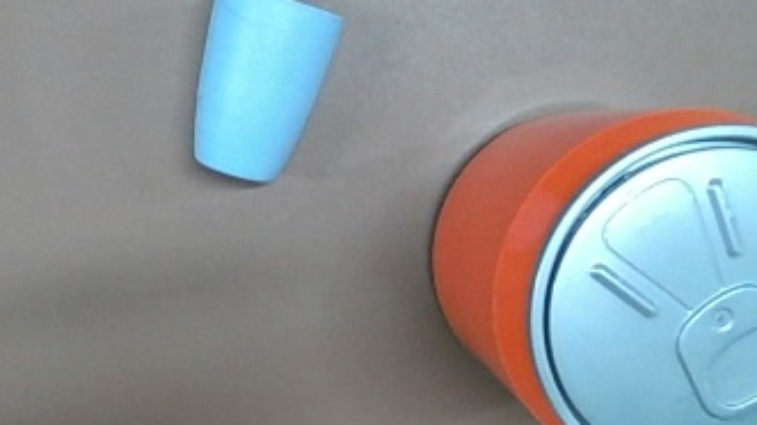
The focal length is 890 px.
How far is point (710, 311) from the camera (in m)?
0.39
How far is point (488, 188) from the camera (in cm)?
49.1
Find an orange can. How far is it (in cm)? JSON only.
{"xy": [675, 277], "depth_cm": 38.7}
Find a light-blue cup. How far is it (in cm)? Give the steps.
Position in the image: (268, 46)
Edge pixels: (202, 69), (314, 104)
Span in pixels = √((314 − 202)² + (104 − 69)²) = 117 px
Physical span ≈ 7.0 cm
Depth = focal length × physical span / span in pixels = 890 × 7.0 / 117 = 53.2 cm
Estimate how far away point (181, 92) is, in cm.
57.1
